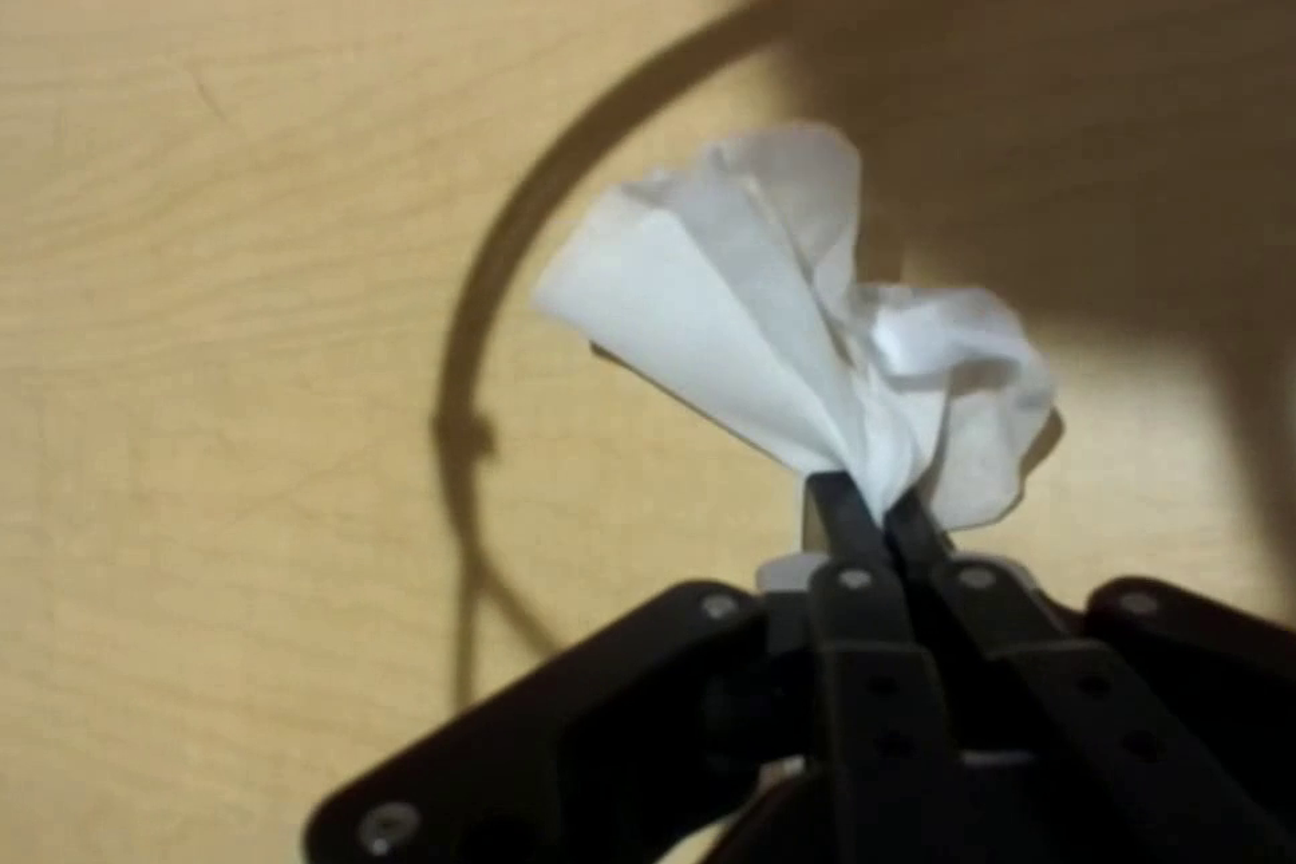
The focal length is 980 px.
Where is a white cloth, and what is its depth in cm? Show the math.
Pixel: (878, 379)
Edges: (631, 183), (1032, 441)
Size in pixels = sqrt((1032 - 631)**2 + (441 - 183)**2) = 477 px
True size ~ 7.9 cm
Distance = focal length * true size / size in pixels = 980 * 7.9 / 477 = 16.2 cm
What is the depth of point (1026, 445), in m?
0.161
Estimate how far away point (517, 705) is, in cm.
10.2
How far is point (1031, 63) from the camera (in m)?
0.167
